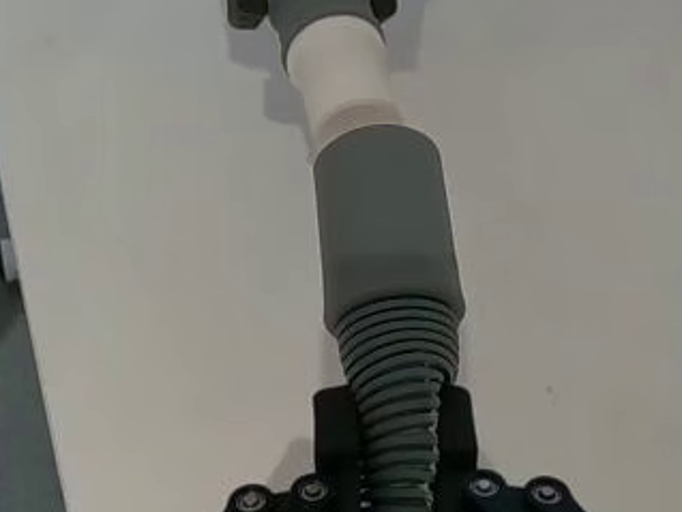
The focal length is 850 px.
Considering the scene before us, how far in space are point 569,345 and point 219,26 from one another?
0.584ft

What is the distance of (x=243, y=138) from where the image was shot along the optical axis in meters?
0.303

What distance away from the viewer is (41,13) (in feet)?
1.062

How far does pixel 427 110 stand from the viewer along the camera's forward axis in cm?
33.0

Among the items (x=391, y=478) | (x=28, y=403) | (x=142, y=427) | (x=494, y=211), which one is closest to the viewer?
(x=391, y=478)

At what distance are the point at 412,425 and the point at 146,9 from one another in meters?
0.230

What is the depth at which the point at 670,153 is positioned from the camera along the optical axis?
1.094 ft

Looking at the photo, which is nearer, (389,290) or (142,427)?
(389,290)

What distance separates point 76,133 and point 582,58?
0.209m

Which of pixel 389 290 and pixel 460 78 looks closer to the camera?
pixel 389 290

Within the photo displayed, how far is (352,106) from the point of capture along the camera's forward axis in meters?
0.199

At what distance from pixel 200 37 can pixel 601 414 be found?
0.201 metres

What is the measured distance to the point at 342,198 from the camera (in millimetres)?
184

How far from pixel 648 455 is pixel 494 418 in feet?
0.162

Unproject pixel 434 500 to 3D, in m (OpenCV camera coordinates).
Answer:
(0.017, 0.044, 0.150)

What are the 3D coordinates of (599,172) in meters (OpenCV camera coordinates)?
(0.099, -0.032, 0.321)

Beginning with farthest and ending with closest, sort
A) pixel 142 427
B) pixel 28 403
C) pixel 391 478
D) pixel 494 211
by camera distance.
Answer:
pixel 28 403 → pixel 494 211 → pixel 142 427 → pixel 391 478

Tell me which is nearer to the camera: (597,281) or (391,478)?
(391,478)

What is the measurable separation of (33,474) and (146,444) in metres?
0.719

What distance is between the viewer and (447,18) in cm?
36.3

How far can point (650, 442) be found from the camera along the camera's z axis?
0.258 meters

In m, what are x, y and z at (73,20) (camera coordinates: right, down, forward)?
(-0.100, -0.089, 0.324)

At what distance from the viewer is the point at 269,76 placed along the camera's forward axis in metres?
0.320
